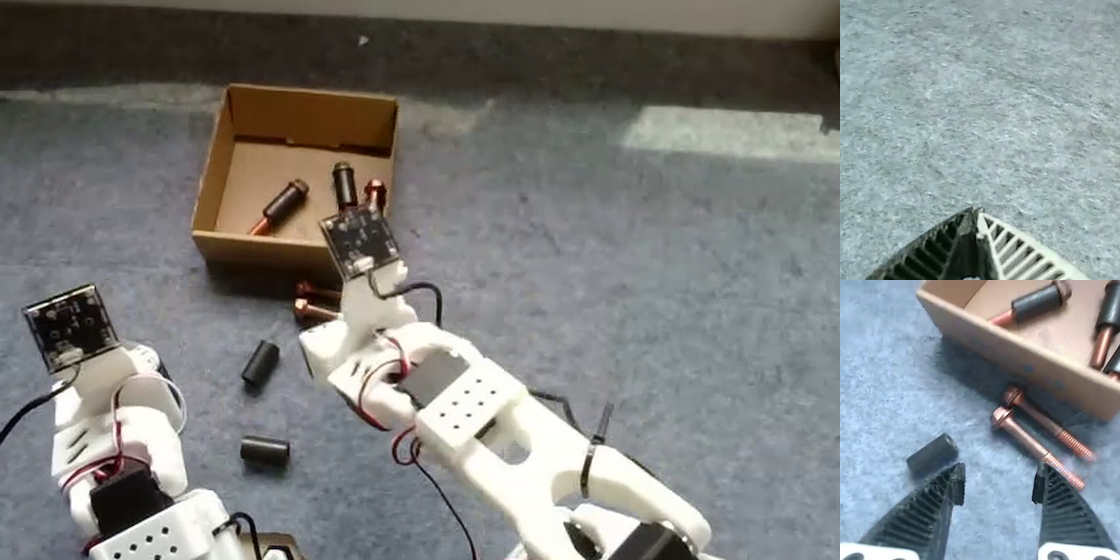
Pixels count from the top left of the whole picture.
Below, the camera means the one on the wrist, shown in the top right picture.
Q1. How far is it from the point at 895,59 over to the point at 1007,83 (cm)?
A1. 6.5 cm

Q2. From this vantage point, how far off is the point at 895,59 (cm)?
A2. 24.7 cm

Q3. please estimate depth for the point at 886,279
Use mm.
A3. 98 mm

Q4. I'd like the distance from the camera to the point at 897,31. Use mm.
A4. 258 mm

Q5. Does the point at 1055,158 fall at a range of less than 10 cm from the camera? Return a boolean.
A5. false

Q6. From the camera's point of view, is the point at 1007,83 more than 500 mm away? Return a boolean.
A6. false

